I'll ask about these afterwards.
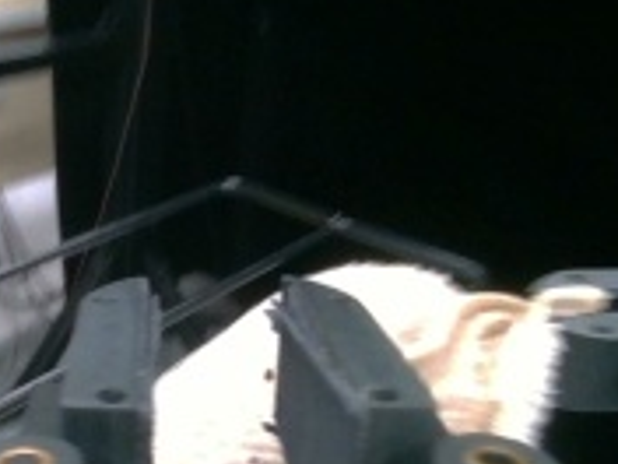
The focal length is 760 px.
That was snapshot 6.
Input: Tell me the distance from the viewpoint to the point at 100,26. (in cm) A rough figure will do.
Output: 130 cm
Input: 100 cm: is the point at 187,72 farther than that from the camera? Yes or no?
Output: Yes
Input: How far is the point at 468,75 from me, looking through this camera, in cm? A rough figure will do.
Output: 121 cm
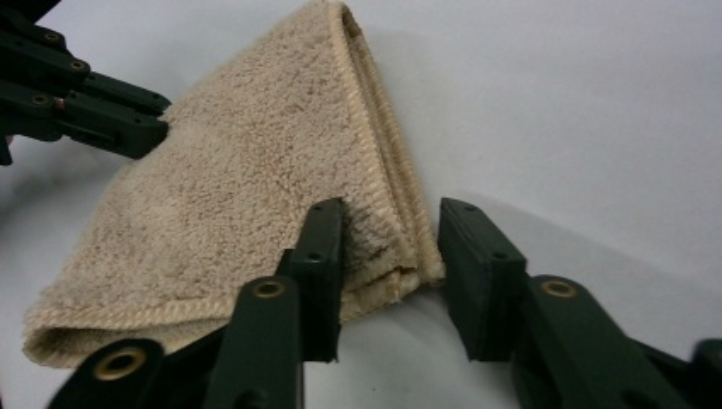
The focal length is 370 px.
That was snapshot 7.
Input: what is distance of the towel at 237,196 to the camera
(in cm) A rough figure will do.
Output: 12 cm
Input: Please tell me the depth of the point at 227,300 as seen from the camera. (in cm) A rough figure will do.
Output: 10 cm
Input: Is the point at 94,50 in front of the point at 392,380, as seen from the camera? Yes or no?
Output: No
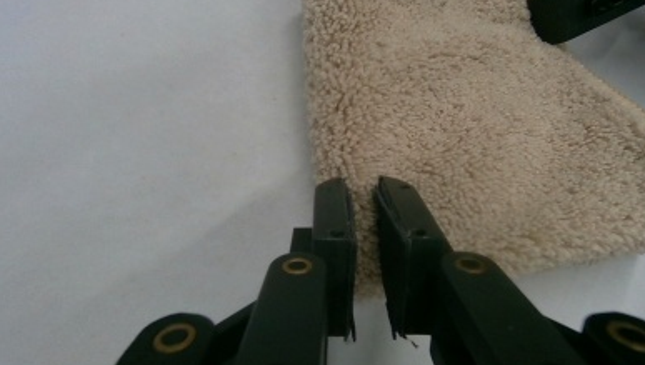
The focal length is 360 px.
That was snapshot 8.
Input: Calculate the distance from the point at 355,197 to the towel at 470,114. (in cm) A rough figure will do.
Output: 5 cm
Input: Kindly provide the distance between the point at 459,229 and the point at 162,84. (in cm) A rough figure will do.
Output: 11 cm
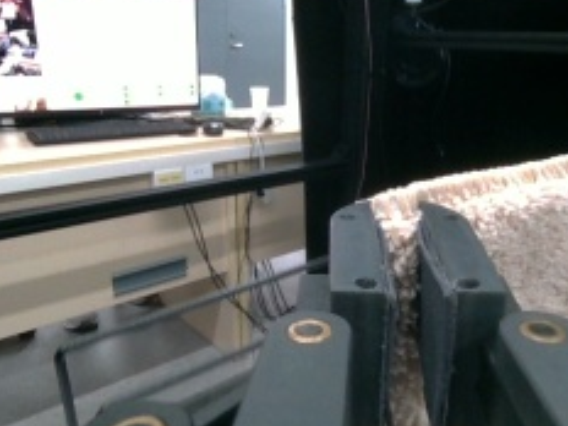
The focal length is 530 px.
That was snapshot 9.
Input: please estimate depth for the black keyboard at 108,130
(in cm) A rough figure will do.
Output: 151 cm
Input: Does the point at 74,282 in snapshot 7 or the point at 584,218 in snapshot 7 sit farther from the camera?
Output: The point at 74,282 in snapshot 7
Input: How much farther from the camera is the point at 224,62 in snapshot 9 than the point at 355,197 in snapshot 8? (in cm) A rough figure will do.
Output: 439 cm
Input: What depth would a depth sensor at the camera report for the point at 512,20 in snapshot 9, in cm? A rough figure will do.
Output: 114 cm
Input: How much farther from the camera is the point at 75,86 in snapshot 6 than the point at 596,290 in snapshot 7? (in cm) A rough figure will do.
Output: 123 cm
